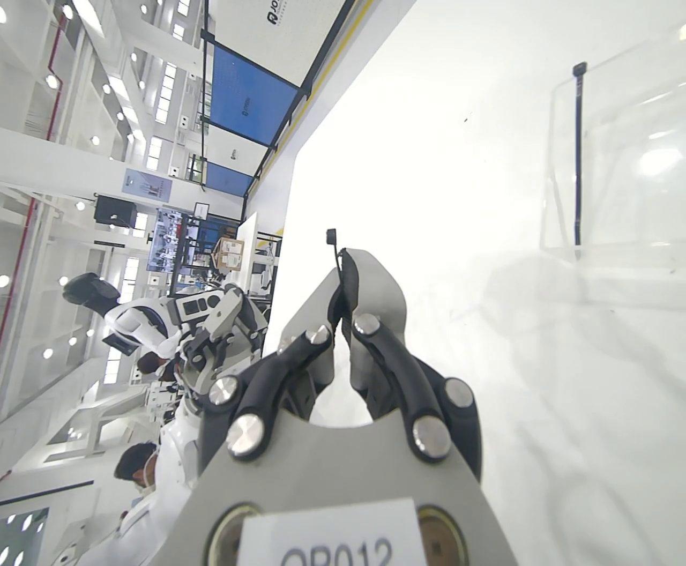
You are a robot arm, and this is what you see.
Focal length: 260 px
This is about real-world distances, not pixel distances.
Between the spot at 359,81 and the spot at 127,363, the distance is 6986 millimeters.
In this photo, of the spot at 521,262 and the spot at 127,363, the more distant one is the spot at 127,363.
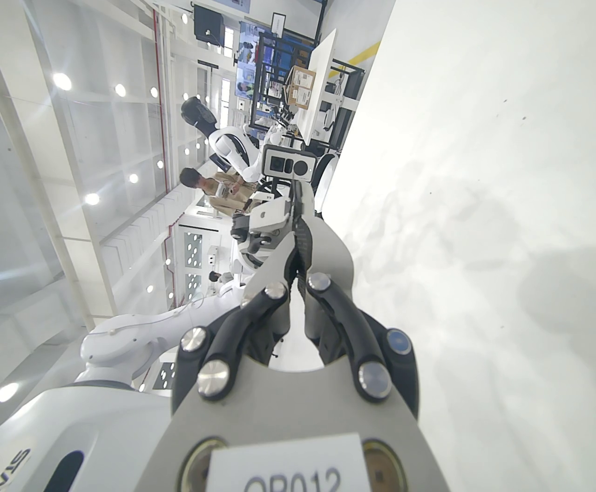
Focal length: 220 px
Between the spot at 74,35 and the spot at 421,80, the distance is 5165 millimeters.
In this photo, of the spot at 421,80 and the spot at 372,16, the more distant one is the spot at 372,16.
